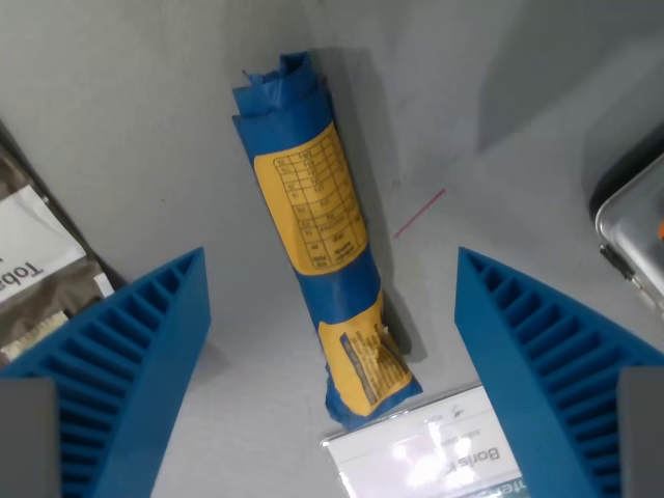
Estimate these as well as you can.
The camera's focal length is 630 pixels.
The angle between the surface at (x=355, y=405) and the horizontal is 16°.
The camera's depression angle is 66°.
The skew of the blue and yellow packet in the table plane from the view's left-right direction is 72°.
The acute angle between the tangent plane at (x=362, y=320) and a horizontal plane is 18°.
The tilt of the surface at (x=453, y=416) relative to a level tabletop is 1°.
